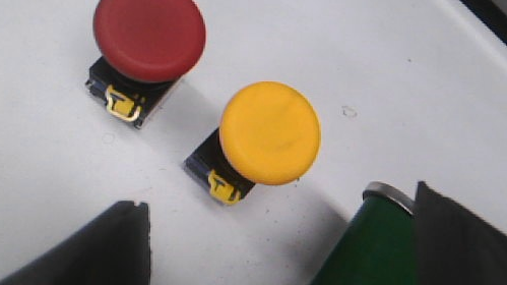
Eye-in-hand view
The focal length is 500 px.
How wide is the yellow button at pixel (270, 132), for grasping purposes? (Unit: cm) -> about 3.7 centimetres
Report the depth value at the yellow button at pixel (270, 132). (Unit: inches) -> about 7.1 inches
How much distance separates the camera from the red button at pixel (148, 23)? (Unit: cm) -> about 17.5 centimetres
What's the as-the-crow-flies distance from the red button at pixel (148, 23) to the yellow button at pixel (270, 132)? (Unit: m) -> about 0.057 metres
